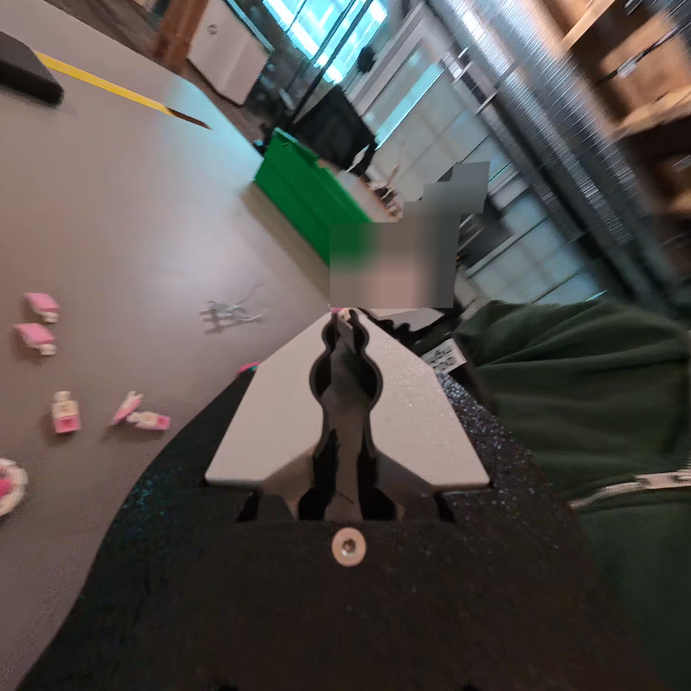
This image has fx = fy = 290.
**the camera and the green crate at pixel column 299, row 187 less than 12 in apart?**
no

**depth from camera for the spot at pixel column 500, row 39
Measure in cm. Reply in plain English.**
The spot at pixel column 500, row 39 is at a depth of 356.5 cm.

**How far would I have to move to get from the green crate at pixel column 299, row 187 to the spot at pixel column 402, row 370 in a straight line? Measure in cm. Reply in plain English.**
The Euclidean distance from the green crate at pixel column 299, row 187 to the spot at pixel column 402, row 370 measures 57.6 cm.

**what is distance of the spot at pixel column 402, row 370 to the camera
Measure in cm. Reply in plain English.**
The distance from the camera to the spot at pixel column 402, row 370 is 9.6 cm.

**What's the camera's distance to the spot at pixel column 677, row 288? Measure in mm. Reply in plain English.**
From the lens, the spot at pixel column 677, row 288 is about 3839 mm away.

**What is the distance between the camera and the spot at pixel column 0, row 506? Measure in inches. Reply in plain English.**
The spot at pixel column 0, row 506 sits 4.7 in from the camera.

